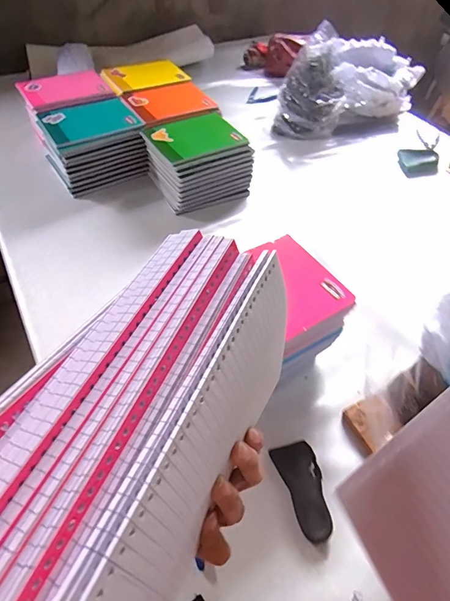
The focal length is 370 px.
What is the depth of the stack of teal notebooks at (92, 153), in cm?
88.7
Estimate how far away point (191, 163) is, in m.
0.815
